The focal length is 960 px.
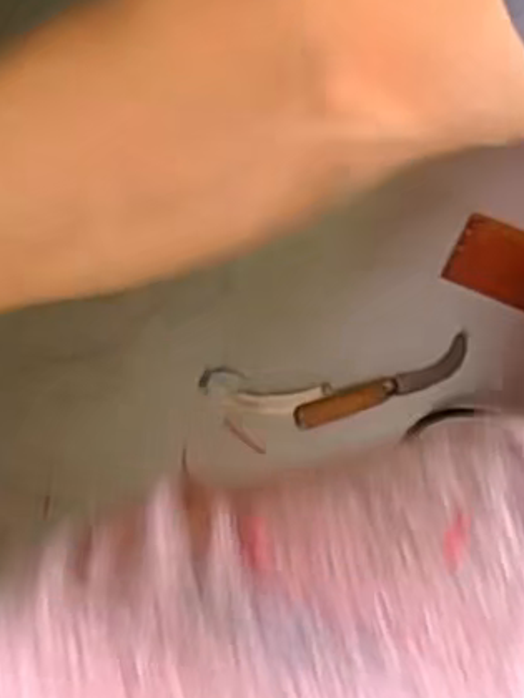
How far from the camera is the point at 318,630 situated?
28.0 centimetres

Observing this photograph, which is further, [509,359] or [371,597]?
[509,359]

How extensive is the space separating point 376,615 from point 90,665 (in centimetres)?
8.5

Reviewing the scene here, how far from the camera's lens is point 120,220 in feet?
0.933

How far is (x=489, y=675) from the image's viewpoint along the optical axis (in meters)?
0.289

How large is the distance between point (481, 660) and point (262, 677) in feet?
0.221

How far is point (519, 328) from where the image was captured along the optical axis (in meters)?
0.908

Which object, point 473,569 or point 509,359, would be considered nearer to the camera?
point 473,569

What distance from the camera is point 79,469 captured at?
31.99 inches

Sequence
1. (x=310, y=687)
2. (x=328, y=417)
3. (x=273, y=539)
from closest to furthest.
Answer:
(x=310, y=687), (x=273, y=539), (x=328, y=417)

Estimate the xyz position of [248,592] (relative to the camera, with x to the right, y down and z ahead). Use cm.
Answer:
(-0.4, 7.3, 28.6)

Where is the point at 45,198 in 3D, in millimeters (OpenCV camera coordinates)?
(-63, -43, 275)

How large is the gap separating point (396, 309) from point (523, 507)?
0.604 m

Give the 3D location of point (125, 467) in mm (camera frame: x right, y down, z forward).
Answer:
(-119, 103, 826)

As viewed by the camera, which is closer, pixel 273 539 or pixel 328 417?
pixel 273 539

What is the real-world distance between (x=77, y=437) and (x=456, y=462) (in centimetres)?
53.9

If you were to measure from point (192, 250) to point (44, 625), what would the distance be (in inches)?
4.81

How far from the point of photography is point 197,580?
0.287 m

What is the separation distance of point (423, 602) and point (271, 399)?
567 millimetres

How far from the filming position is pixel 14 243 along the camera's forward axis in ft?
0.924

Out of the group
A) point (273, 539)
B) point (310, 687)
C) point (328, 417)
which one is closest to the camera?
point (310, 687)

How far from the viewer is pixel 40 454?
811mm

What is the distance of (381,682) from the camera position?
0.278m
